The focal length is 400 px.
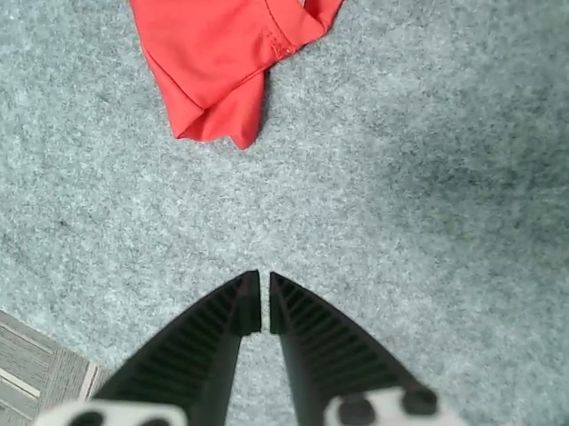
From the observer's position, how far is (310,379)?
0.285 feet

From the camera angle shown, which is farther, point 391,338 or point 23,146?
point 23,146

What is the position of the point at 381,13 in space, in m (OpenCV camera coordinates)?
(0.047, -0.095, 0.192)

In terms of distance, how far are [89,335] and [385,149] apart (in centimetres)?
21.3

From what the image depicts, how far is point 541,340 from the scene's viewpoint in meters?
0.194

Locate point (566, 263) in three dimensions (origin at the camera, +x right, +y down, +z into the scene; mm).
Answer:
(133, 23, 189)

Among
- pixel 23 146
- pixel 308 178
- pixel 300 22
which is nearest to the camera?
pixel 300 22

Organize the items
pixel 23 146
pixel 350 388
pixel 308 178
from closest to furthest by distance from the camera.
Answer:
pixel 350 388
pixel 308 178
pixel 23 146

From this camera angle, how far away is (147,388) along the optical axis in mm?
82

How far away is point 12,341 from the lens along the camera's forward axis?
42.87 inches

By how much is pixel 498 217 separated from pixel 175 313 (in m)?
0.184

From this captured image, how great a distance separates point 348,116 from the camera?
0.663 ft

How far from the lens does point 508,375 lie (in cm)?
19.9

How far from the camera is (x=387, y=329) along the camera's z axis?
0.213 m

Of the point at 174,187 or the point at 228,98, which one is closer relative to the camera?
the point at 228,98

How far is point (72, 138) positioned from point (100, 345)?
0.424ft

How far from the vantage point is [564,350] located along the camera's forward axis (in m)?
0.192

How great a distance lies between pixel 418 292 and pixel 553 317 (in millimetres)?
62

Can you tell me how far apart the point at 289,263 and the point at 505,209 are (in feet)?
0.361

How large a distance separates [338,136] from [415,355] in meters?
0.121

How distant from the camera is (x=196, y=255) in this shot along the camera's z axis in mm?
233

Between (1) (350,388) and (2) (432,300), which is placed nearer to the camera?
(1) (350,388)

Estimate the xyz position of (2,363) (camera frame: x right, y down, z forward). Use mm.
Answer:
(-773, 413, 1101)
